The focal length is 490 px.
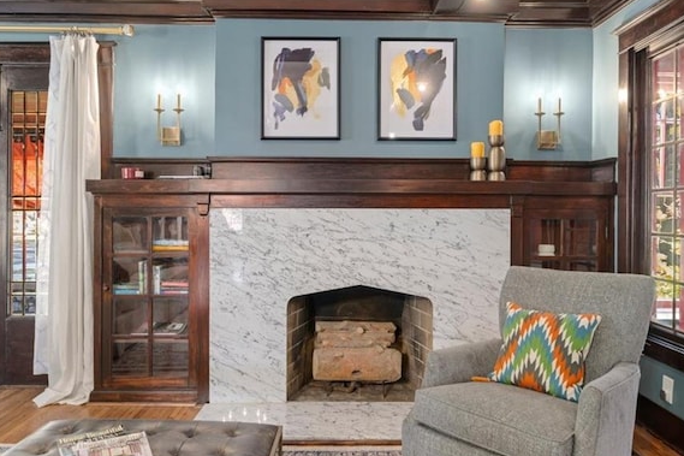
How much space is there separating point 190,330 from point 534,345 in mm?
2137

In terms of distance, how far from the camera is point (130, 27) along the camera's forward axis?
333cm

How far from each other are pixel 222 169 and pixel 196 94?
0.63m

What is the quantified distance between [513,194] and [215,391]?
2.29m

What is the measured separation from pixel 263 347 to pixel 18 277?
6.24ft

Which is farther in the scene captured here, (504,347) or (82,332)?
(82,332)

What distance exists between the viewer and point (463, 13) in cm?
326

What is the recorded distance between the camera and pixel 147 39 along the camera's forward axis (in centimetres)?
347

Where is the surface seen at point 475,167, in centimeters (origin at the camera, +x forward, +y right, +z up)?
(323, 89, 40)

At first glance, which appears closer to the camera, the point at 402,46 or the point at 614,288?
the point at 614,288

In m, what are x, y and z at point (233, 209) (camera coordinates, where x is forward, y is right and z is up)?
(3.15, -0.70, 0.12)

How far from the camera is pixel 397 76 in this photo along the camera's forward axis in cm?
328

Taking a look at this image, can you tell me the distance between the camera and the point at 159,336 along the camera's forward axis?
3236 millimetres

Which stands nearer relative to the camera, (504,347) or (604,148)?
(504,347)

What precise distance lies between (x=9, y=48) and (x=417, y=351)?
11.7 feet

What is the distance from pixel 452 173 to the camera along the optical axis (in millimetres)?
3329

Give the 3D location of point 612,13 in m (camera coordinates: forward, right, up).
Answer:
(3.22, 1.82, 1.44)

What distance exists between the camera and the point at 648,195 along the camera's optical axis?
299 centimetres

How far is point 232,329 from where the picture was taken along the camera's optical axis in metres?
3.16

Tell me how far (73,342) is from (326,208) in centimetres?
189

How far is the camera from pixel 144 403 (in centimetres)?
318
